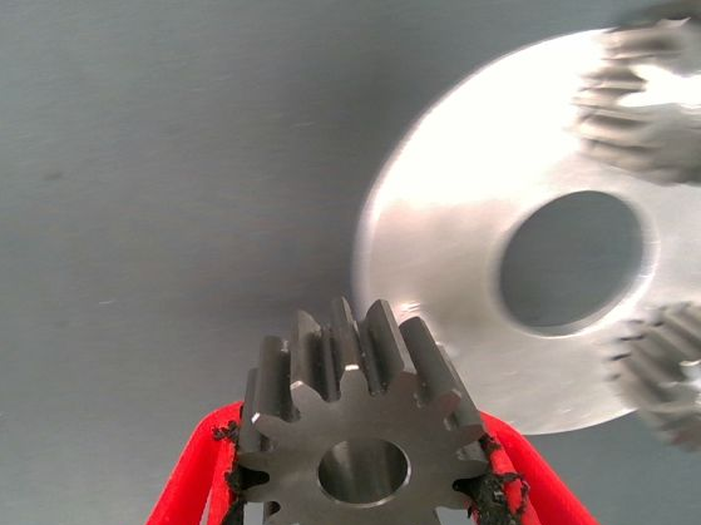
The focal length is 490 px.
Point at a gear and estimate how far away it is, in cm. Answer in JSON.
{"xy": [363, 429], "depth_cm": 7.6}
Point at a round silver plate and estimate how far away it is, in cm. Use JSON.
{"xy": [490, 155], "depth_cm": 14.3}
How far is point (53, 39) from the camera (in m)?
0.135
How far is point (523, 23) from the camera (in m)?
0.134
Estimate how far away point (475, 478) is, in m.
0.082
